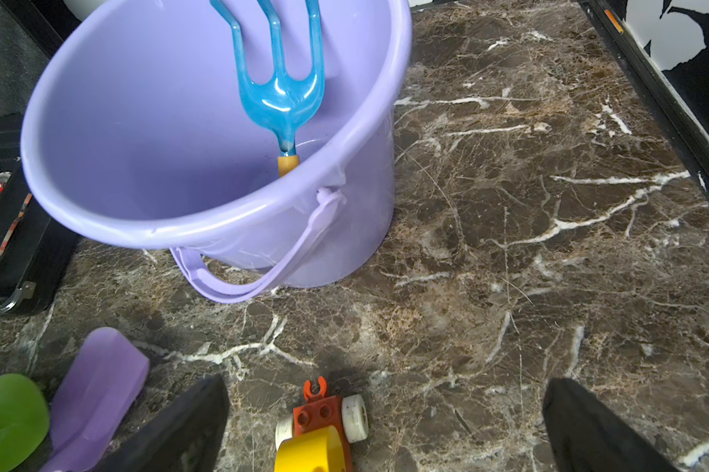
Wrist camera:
In the left-right direction, how far is the green shovel at pixel (3,419) from the fingers? Use centimeters. A rough figure will do.
Left: 32 cm
Which way should I jog the tool to line it up with the yellow-and-red toy vehicle at pixel (317,434), left or right?
Left
I need to know which of the blue three-pronged fork at pixel (280,73) and the purple shovel at pixel (97,394) is closer to the gripper fingertips.
The blue three-pronged fork
Estimate the vertical offset, in the gripper frame, from the end-effector axis to the yellow-and-red toy vehicle at pixel (317,434). Use centimeters. A rough figure will do.
Down: 12 cm
